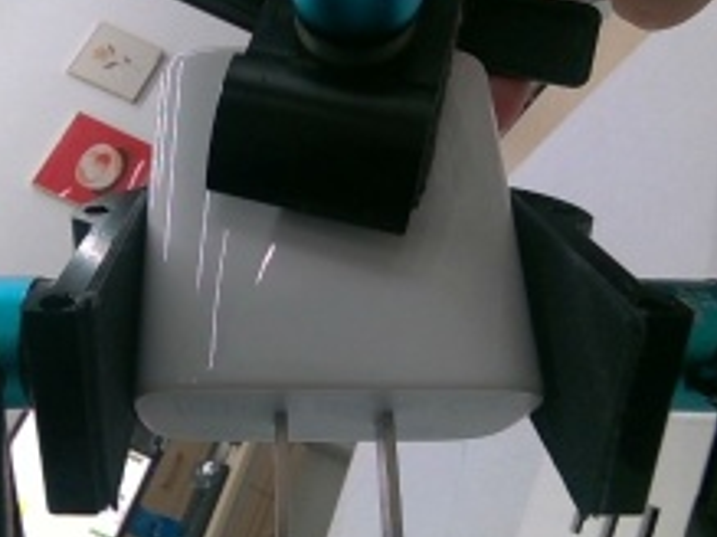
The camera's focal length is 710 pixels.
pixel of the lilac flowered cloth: not in the image
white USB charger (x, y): (322, 289)
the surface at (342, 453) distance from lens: 209.1 cm
